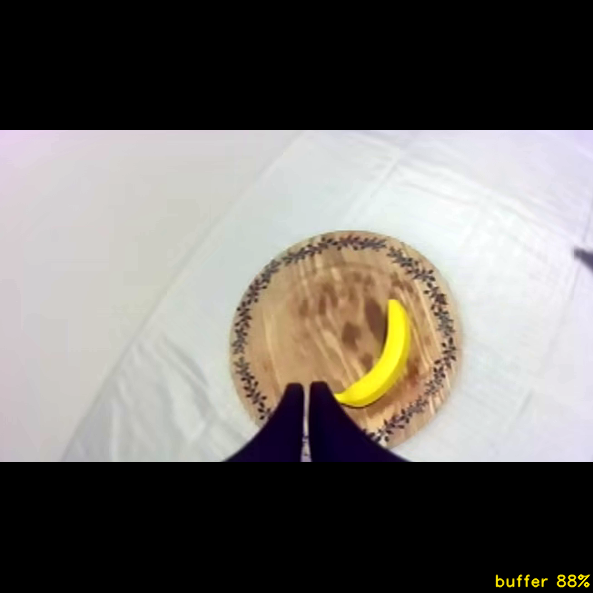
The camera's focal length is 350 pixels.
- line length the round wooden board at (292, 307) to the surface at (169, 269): 9in.
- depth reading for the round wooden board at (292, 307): 21in.
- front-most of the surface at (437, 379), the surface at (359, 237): The surface at (437, 379).
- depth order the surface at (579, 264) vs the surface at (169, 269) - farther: The surface at (169, 269).
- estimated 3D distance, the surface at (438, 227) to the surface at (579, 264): 9in.
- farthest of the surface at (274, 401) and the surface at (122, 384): The surface at (122, 384).
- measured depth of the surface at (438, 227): 20in.
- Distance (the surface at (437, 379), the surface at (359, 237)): 10in.
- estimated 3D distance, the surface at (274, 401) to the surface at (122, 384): 12in.
